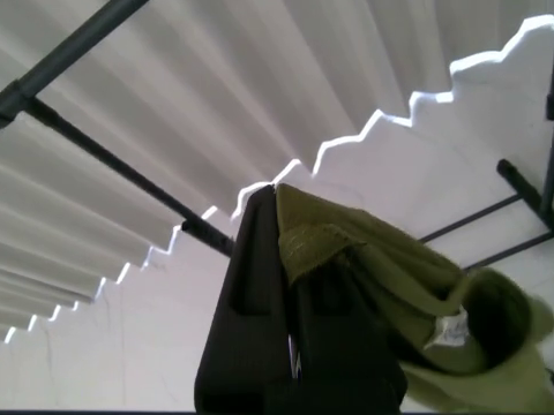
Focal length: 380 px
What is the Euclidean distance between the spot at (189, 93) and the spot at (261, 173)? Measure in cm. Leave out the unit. 50.4
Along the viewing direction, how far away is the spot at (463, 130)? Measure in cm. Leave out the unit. 137.2
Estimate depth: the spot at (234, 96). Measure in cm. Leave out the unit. 127.8
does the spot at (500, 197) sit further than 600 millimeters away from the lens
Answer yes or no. yes
